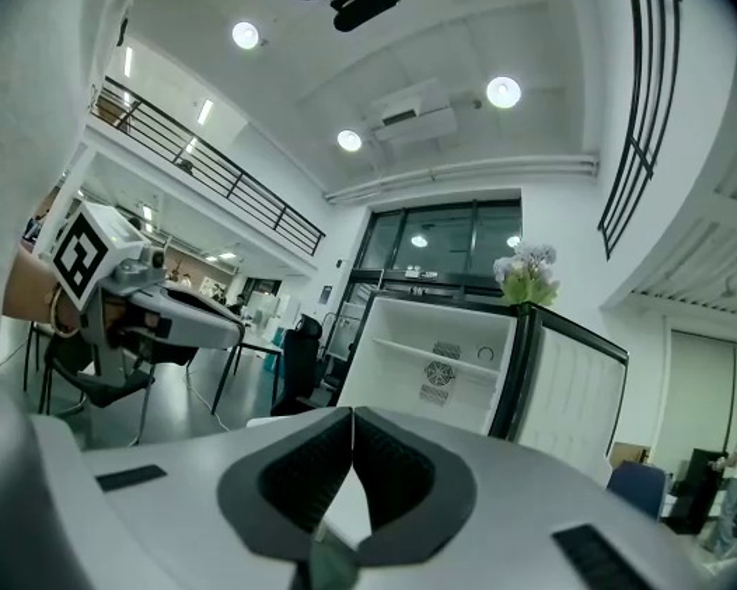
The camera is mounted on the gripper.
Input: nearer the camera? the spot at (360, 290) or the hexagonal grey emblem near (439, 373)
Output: The hexagonal grey emblem near (439, 373)
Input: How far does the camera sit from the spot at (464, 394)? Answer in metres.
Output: Around 0.572 metres
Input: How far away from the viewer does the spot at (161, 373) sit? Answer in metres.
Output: Around 1.670 metres
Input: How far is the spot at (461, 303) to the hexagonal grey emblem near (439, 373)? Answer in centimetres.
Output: Around 27.3 centimetres
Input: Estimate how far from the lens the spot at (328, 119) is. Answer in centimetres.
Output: Around 371.7 centimetres
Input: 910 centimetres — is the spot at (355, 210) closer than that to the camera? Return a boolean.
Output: True
